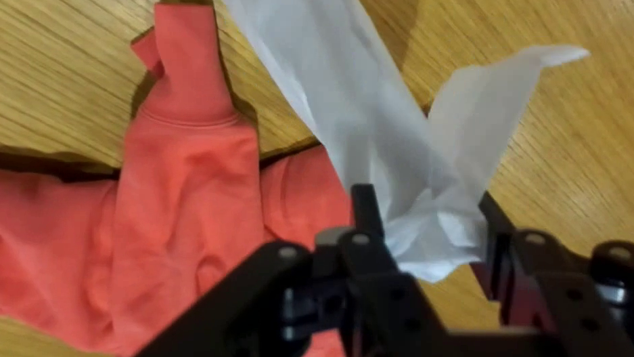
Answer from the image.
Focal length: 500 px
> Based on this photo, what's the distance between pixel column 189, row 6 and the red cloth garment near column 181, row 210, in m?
I'd say 0.144 meters.
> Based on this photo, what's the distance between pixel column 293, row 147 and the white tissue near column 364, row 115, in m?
I'd say 0.233 meters.
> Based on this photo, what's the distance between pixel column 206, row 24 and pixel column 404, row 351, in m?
I'd say 0.269 meters.
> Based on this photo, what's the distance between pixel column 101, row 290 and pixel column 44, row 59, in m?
I'd say 0.166 meters.
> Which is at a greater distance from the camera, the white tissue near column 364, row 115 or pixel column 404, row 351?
The white tissue near column 364, row 115 is deeper.
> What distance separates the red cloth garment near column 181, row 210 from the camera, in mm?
The depth is 363 millimeters.
